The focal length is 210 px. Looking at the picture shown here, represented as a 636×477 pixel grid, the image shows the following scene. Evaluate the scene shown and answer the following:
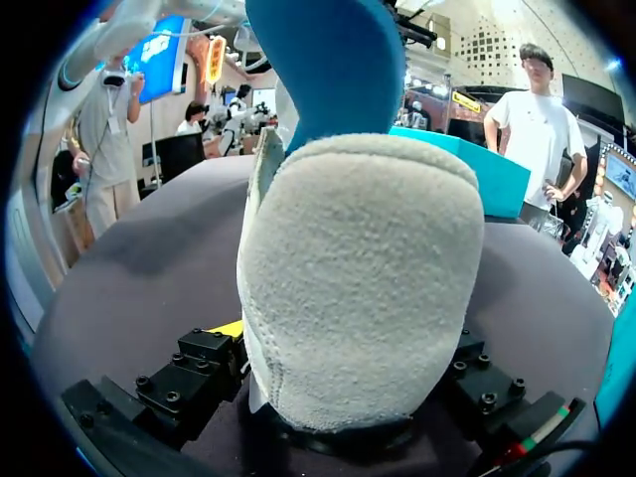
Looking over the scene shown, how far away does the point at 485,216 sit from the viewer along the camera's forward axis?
1.196ft

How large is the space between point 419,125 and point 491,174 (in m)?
4.677

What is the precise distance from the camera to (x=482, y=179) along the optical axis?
31.6 centimetres

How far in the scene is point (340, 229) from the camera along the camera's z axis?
0.151ft

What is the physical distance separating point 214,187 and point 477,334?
497 millimetres

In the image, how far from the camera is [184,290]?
0.488 ft

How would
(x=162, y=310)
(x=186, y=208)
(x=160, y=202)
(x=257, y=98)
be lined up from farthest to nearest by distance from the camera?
(x=257, y=98) > (x=160, y=202) > (x=186, y=208) > (x=162, y=310)

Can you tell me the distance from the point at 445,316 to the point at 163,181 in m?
1.855

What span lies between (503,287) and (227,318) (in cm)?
27.7

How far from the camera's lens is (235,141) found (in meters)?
2.730

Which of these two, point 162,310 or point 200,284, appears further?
point 200,284

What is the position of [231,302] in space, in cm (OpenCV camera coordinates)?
(-7.9, 4.6, 14.7)

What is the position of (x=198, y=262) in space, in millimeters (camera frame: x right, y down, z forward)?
(-136, 19, 182)

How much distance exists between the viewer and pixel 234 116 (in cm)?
216.7

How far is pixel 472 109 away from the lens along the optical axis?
13.089ft

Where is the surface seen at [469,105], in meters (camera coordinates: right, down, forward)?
(3.876, -3.901, 3.949)

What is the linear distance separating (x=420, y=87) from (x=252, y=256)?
20.838ft

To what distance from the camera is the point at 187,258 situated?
186 millimetres

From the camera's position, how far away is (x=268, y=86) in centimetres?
470.2

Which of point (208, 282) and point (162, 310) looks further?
point (208, 282)

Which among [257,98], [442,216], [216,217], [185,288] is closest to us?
[442,216]

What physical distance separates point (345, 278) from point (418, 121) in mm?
5086
